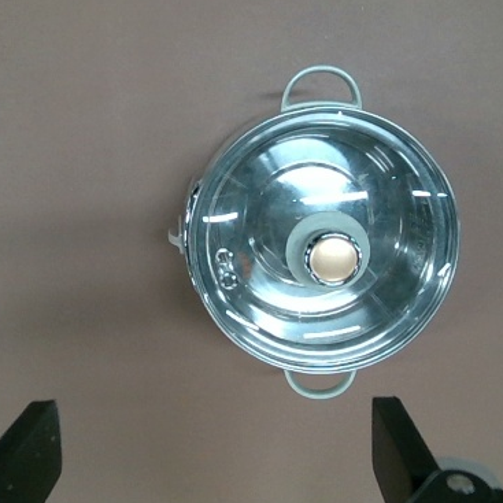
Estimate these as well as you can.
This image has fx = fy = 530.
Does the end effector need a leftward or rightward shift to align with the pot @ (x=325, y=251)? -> right
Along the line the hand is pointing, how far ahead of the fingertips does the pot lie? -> ~26cm
